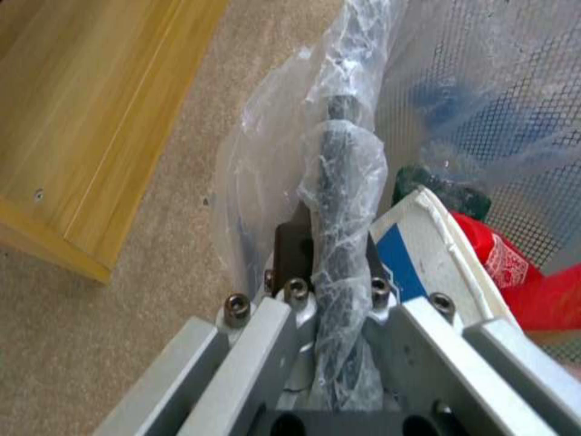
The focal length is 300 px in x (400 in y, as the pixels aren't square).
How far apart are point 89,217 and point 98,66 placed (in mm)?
194

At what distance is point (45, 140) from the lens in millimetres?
406

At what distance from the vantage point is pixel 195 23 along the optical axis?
20.52 inches

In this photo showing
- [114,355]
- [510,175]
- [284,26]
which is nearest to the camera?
[510,175]

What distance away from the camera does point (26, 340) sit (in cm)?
39.5

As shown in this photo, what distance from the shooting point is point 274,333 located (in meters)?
0.080

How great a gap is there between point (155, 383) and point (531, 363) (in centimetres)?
8.8

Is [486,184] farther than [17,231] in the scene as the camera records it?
No

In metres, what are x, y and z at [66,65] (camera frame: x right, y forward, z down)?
(-0.353, 0.460, -0.184)

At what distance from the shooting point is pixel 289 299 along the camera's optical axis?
0.323 feet

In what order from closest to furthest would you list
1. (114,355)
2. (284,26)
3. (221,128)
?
(114,355), (221,128), (284,26)

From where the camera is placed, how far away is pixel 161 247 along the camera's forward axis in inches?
16.59

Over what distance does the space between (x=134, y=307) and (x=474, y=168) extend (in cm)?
40.5

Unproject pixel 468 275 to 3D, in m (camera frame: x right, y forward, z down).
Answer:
(0.085, 0.140, 0.019)

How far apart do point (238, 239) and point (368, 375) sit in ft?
0.301

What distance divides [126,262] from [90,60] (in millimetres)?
250

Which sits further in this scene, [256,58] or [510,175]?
[256,58]

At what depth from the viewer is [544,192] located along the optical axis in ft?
0.613

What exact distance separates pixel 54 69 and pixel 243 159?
1.593 ft

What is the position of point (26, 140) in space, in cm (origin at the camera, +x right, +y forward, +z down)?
(-37.2, 41.0, -8.6)

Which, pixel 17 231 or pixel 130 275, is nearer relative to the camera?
pixel 17 231

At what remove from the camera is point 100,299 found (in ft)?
1.324

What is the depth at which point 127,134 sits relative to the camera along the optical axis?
0.416 m
